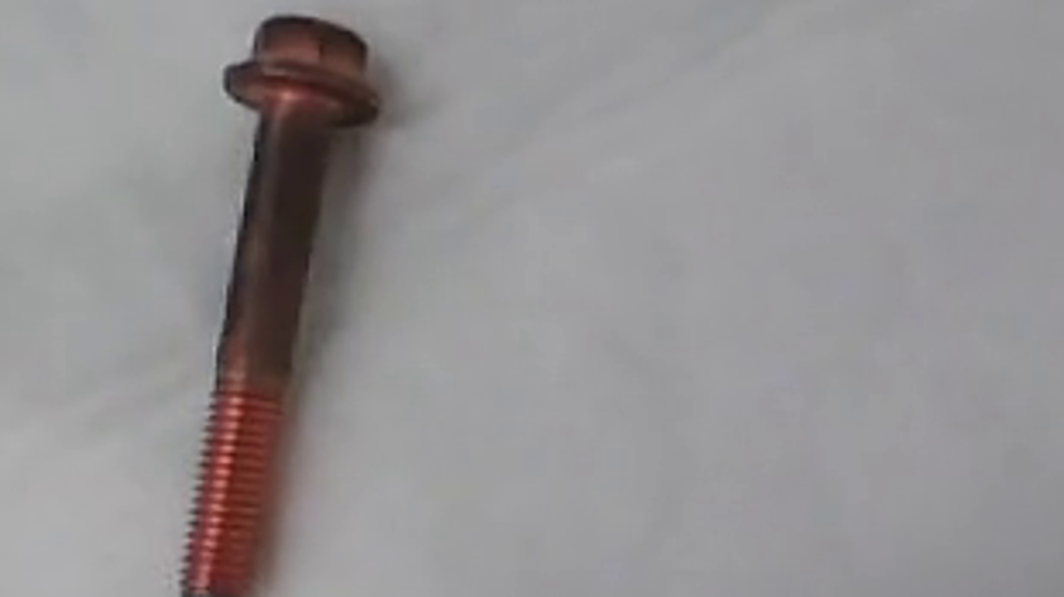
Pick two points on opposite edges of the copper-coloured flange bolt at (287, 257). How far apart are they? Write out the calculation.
Real size ~ 7.6 cm
Edges: (260, 582), (308, 18)
Size in the image = sqrt((308 - 260)**2 + (582 - 18)**2) = 566 px
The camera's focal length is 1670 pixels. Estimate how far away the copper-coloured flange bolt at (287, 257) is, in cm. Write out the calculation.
Depth = focal length * real size / size in the image = 1670 * 7.6 / 566 = 22.4 cm
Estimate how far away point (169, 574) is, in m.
0.22
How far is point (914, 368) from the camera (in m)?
0.22
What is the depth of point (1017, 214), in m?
0.22
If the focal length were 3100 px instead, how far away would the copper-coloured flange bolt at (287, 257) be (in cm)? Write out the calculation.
Depth = focal length * real size / size in the image = 3100 * 7.6 / 566 = 41.6 cm
